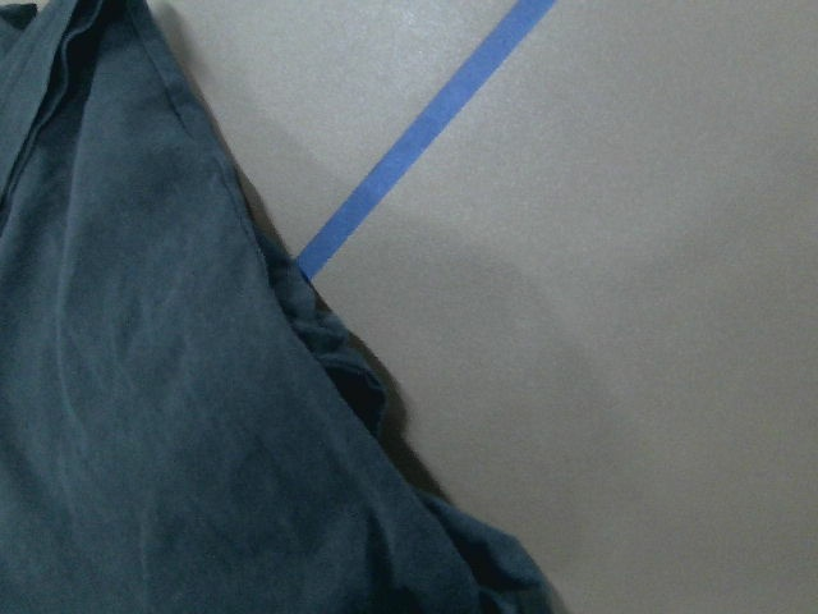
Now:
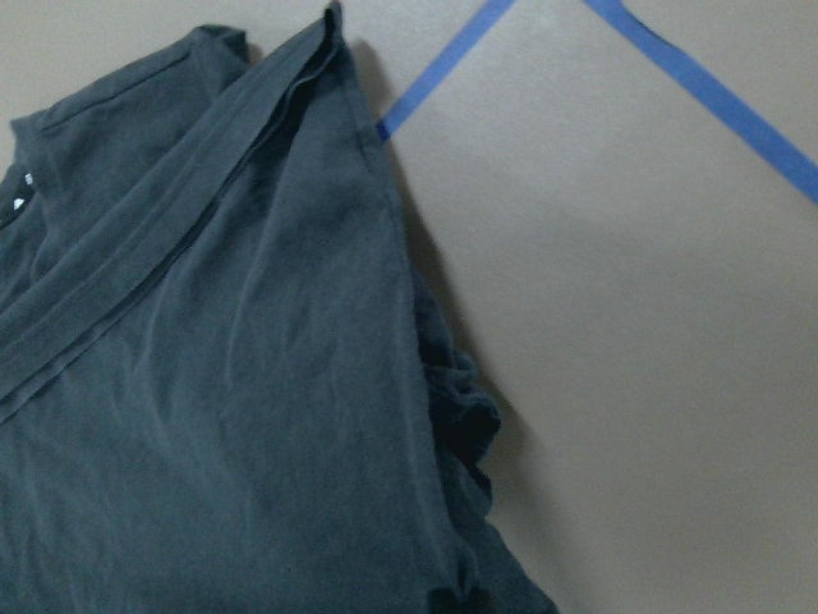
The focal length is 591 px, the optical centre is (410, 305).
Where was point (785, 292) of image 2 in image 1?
out of view
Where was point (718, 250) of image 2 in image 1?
out of view
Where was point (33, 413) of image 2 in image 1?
out of view
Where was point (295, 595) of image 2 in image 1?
out of view
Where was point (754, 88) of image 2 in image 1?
out of view
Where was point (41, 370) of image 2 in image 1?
out of view
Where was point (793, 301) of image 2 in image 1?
out of view
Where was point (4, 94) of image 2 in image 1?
out of view
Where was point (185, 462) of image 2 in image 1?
out of view
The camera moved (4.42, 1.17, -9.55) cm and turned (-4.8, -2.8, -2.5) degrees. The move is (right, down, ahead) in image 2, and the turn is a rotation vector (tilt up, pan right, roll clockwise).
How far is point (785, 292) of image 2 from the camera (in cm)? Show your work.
In image 1: out of view, so can't triangulate
Depth ~ 21.8 cm
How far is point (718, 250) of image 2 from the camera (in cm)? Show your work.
In image 1: out of view, so can't triangulate
Depth ~ 22.6 cm
